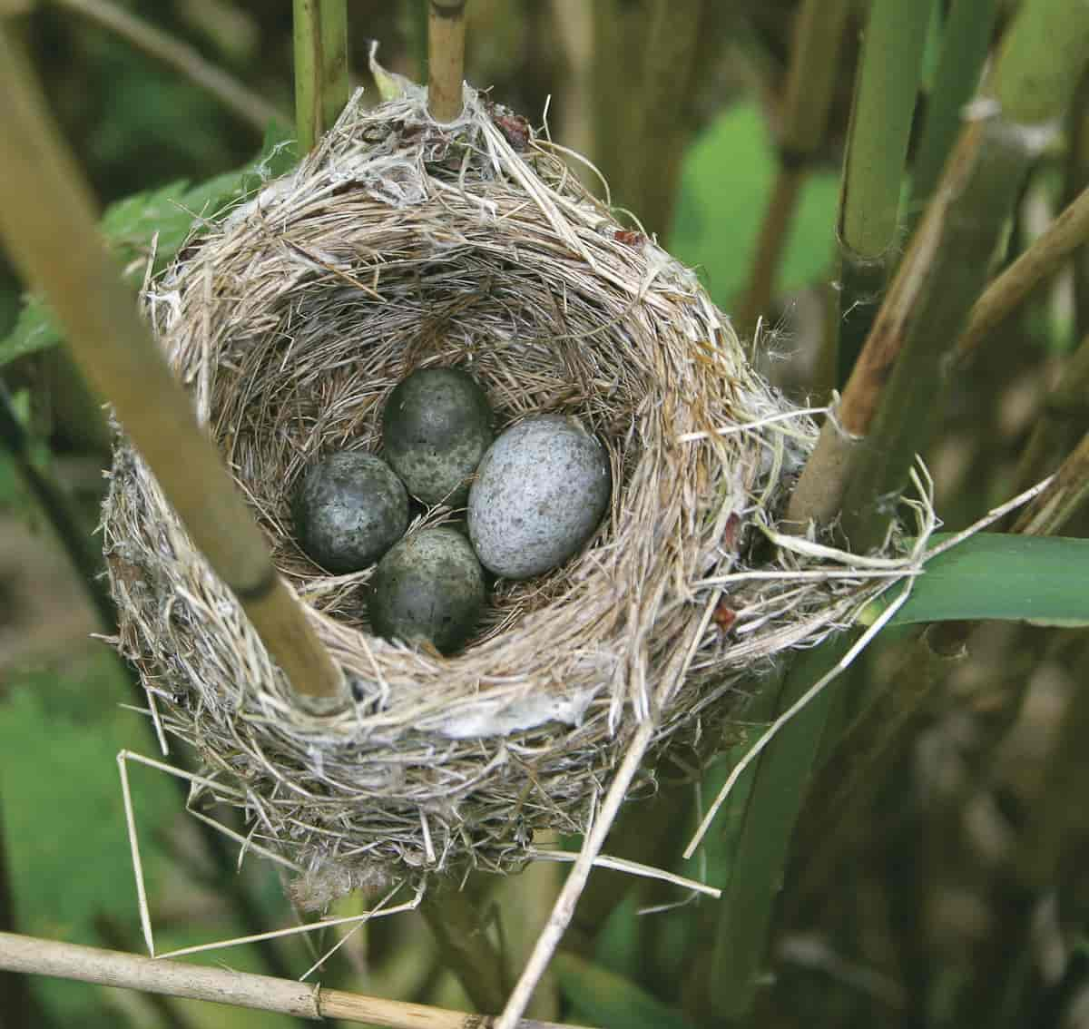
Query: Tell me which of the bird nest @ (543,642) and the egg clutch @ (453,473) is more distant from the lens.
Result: The egg clutch.
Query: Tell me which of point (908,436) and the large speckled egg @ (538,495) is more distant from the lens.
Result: The large speckled egg @ (538,495).
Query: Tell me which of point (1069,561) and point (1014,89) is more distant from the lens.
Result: Point (1069,561).
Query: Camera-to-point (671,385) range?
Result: ~22.9 centimeters.
